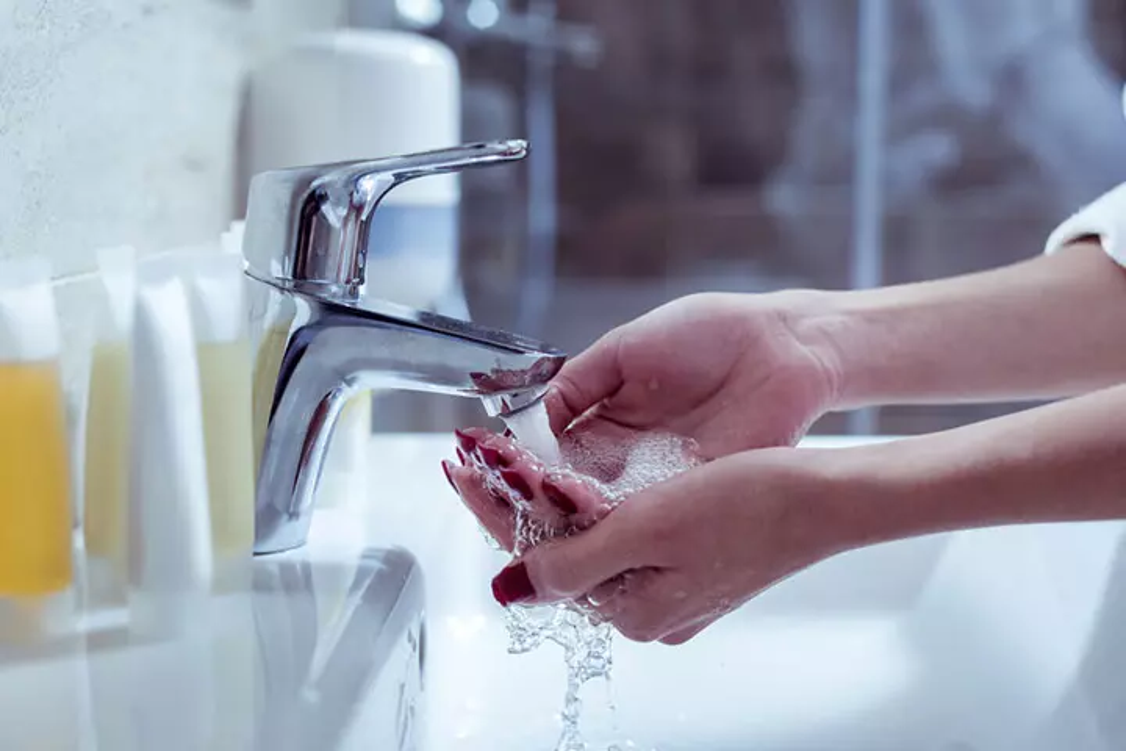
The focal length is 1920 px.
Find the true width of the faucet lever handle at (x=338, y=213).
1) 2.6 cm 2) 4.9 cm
2

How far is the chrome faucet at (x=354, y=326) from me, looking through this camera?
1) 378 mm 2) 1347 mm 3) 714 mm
3

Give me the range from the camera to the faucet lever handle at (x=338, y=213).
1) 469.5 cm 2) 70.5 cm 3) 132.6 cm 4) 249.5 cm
2

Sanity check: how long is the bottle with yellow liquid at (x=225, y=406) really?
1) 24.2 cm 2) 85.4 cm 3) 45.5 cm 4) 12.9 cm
4

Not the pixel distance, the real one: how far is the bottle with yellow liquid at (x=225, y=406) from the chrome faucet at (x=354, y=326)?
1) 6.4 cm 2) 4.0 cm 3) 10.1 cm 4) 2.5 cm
1

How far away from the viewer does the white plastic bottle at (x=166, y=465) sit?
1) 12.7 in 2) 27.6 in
2

